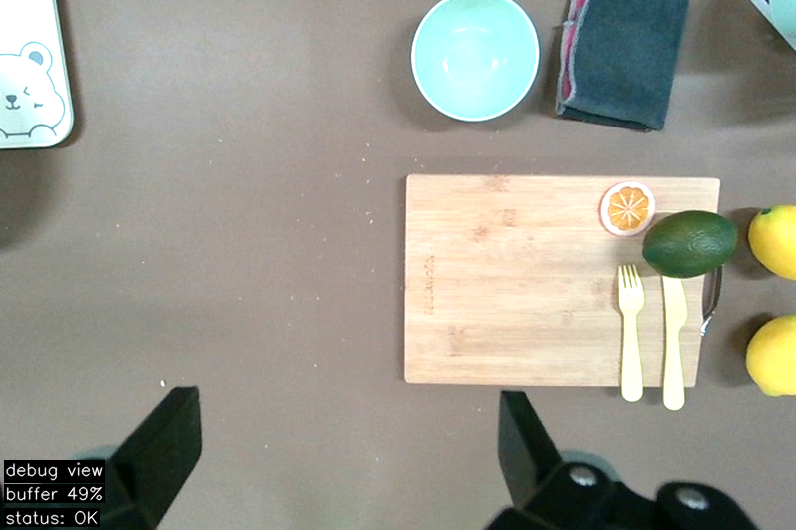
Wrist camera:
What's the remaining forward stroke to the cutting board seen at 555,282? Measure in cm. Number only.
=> 38.1
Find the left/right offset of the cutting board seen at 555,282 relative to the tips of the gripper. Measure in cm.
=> right: 19.7
